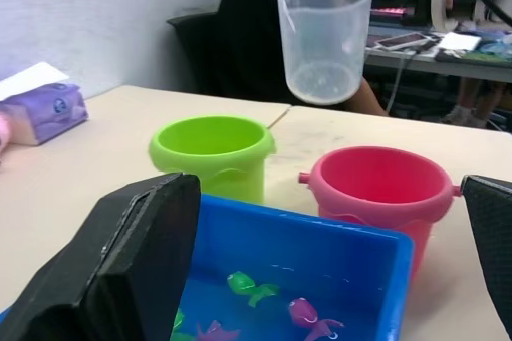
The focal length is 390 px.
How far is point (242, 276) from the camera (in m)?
0.306
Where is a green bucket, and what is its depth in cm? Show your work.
Pixel: (226, 172)
Opposite edges: (151, 139), (263, 164)
Size in the image = sqrt((263 - 151)**2 + (164 - 139)**2) = 115 px
Actual size ~ 10.5 cm
Depth = focal length * actual size / size in the image = 390 * 10.5 / 115 = 35.6 cm
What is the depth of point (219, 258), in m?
0.307
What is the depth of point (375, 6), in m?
0.358
